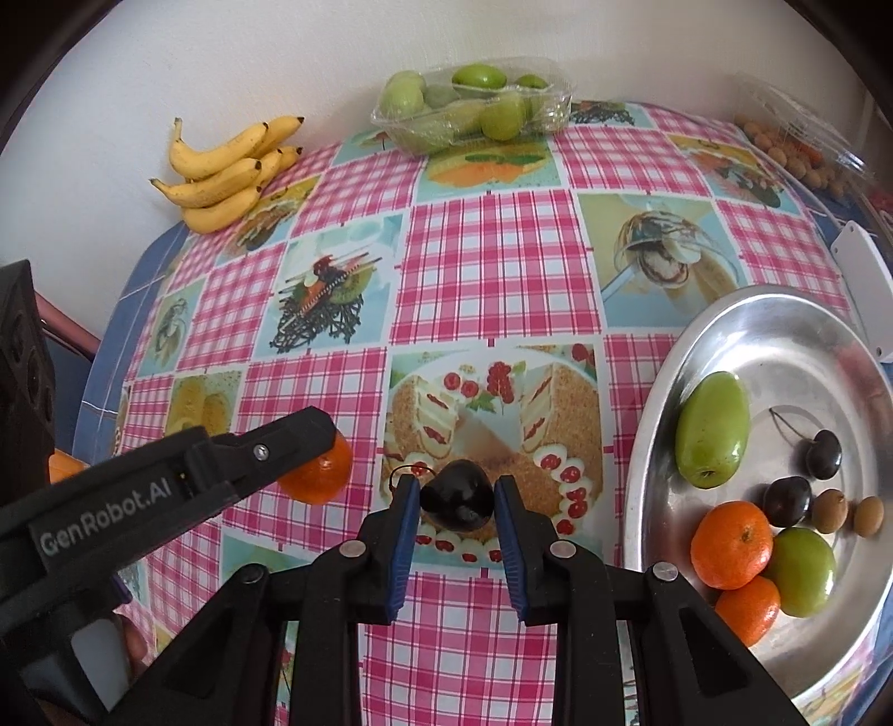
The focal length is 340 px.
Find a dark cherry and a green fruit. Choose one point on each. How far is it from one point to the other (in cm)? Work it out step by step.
Dark cherry: pixel (458, 496), depth ≈ 12.0 cm
Green fruit: pixel (711, 429), depth ≈ 11.4 cm
Difference in the image plane ≈ 10.9 cm
Depth difference = 12.0 − 11.4 = 0.6 cm
Straight-line distance = √(difference in the image plane² + depth difference²) = √(10.9² + 0.6²) = 10.9 cm
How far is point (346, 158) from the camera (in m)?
0.320
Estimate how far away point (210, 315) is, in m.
0.279
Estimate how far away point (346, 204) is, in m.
0.271
